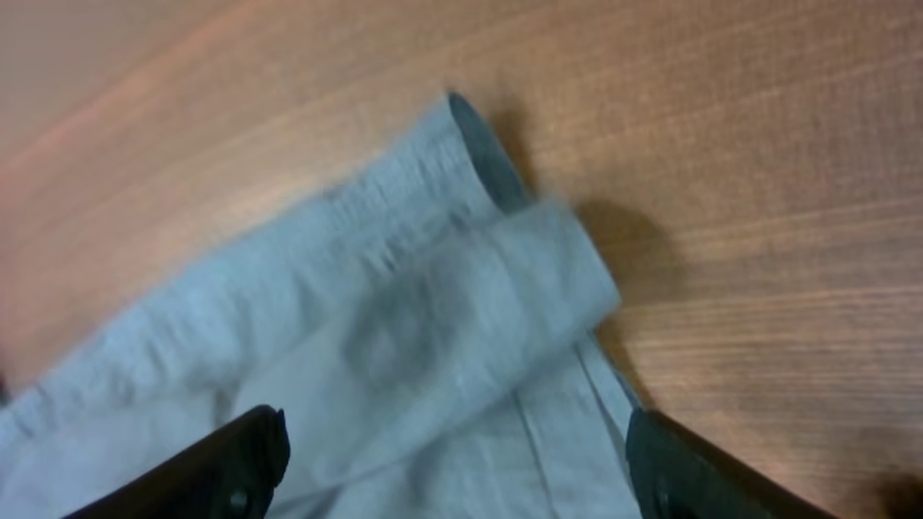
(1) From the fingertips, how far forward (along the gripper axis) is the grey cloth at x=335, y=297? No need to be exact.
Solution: 0.13 meters.
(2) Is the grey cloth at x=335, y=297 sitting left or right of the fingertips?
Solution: Left.
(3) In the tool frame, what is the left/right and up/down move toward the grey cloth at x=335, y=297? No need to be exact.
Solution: Left: 0.06 meters, down: 0.04 meters.
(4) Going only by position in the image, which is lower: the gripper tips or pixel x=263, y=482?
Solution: Pixel x=263, y=482.
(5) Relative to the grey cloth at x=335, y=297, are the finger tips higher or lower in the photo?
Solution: Lower.
